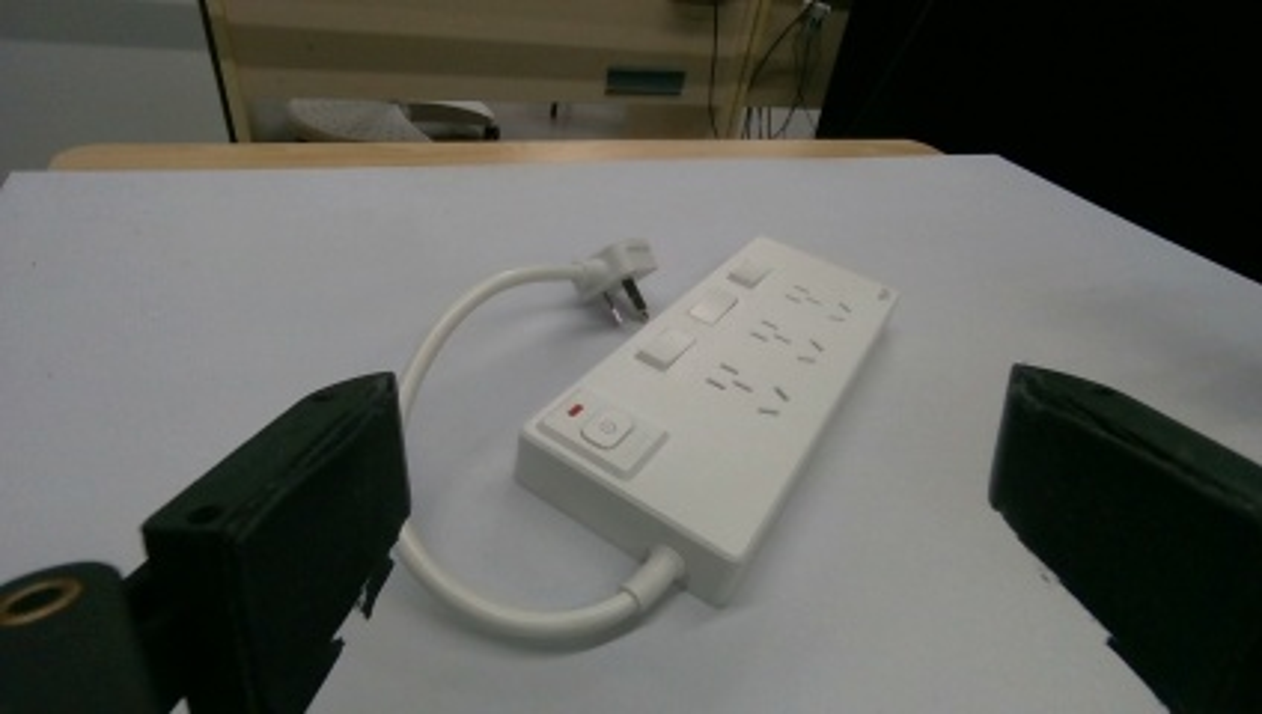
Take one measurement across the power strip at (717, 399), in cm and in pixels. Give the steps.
True size ~ 8.4 cm
Edge pixels: (623, 346), (810, 452)
Size in the image = sqrt((810 - 623)**2 + (452 - 346)**2) = 215 px
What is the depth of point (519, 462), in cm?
22.7
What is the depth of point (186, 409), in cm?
23.7
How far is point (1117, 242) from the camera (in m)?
0.530
